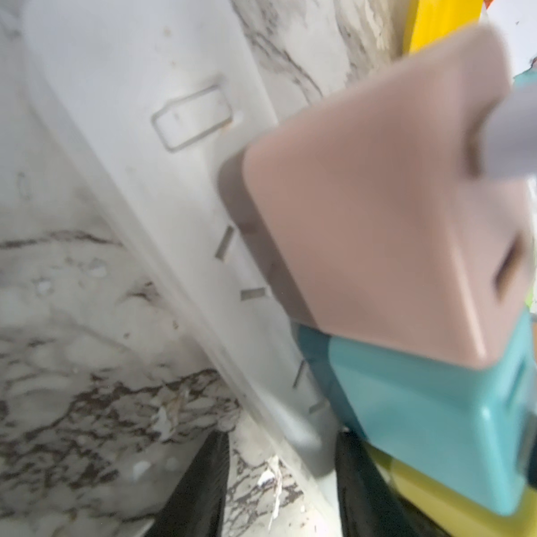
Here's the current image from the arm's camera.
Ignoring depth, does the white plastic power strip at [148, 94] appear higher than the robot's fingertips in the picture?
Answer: yes
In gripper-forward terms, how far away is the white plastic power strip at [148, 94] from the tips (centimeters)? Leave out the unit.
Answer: 2.4
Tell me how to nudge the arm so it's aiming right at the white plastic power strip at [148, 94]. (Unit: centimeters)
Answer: left: 3.2, up: 9.2
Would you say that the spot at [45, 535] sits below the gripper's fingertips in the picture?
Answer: yes
